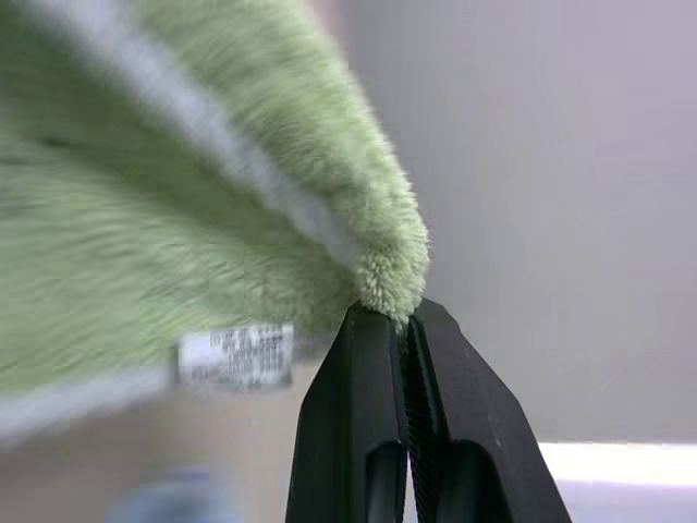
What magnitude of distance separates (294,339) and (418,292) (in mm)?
30

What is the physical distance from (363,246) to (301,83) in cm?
3.0

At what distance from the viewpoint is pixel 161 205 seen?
8.8 cm

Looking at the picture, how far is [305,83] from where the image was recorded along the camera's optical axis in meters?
0.071

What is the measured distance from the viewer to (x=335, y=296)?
0.299 feet

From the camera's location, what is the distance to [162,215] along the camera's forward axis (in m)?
0.088

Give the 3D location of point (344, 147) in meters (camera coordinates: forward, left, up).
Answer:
(0.074, 0.000, 0.020)

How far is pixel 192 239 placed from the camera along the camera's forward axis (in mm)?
91

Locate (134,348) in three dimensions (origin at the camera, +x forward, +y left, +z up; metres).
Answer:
(0.085, 0.042, -0.017)

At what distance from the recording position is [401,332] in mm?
79

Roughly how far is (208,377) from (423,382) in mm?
46

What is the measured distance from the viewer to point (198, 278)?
0.090m

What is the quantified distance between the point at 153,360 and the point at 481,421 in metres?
0.064

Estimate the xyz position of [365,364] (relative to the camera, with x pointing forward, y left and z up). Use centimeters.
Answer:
(6.9, -0.4, -1.7)

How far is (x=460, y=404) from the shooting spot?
65 mm

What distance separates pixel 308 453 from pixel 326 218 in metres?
0.042

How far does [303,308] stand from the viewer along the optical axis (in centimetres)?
9.3
